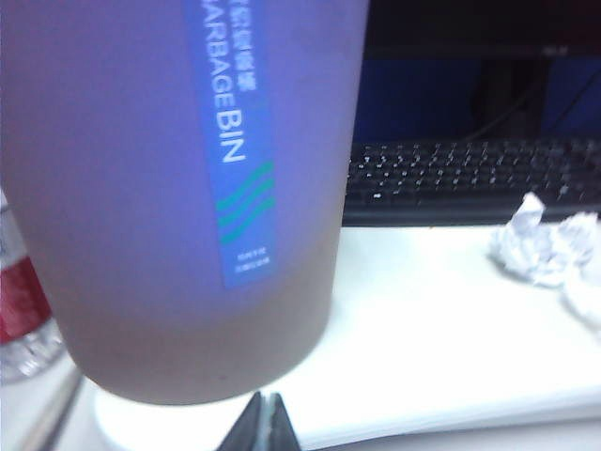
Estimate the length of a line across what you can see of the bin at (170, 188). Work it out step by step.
True span ~ 15.0 cm
Opposite edges: (9, 202), (343, 202)
Span in the image = 343 - 9 = 334 px
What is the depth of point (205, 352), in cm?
19.6
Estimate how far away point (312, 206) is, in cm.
19.7
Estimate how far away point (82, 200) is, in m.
0.158
